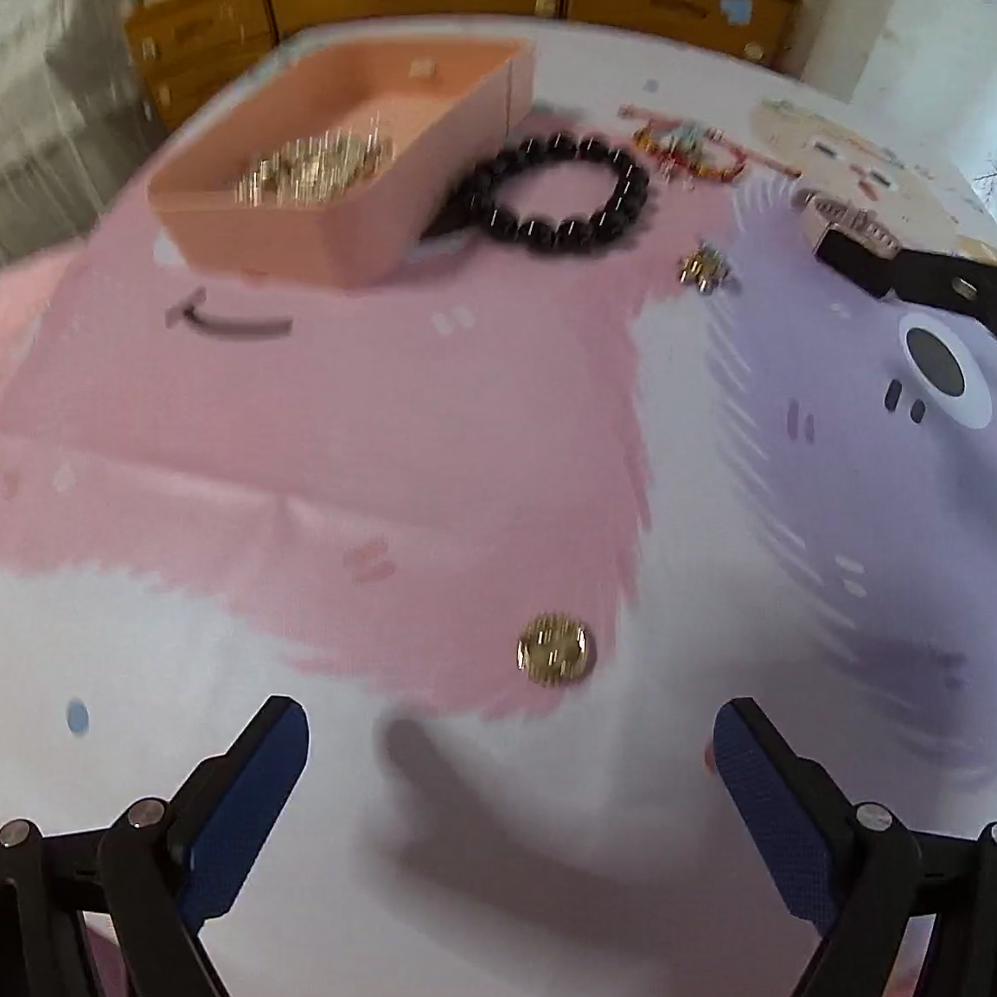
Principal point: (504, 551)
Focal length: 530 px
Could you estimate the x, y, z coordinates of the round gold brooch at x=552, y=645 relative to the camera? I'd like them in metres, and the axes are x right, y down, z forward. (0.014, 0.024, 0.146)
